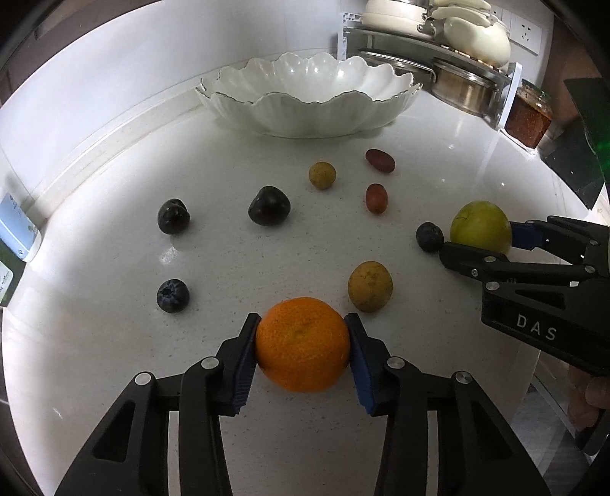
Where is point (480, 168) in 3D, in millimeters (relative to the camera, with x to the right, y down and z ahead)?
(220, -111, 211)

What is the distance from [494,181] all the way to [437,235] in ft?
0.55

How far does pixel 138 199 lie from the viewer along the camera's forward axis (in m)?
0.20

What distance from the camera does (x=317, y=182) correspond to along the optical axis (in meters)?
0.18

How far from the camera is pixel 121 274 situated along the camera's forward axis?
0.15 m

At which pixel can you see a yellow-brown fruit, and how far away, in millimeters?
(370, 286), 117 millimeters

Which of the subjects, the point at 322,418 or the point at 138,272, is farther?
the point at 138,272

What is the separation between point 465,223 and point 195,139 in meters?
0.31

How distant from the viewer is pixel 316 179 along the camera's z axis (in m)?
0.17

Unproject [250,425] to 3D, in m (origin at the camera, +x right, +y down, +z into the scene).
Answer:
(-0.027, 0.086, 0.097)

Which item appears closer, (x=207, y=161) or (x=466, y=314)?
(x=466, y=314)

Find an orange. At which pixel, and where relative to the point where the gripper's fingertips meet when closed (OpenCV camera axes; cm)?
[302,345], offset (0.0, -0.1, -4.4)

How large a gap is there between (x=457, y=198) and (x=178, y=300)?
24.1 cm

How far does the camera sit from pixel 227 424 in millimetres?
97

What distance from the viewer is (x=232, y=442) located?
0.09 metres

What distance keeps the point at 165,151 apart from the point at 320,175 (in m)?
0.23

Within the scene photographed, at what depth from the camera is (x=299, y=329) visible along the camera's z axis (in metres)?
0.09

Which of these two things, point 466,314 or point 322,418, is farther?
point 466,314

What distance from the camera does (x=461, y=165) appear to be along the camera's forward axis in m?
0.21
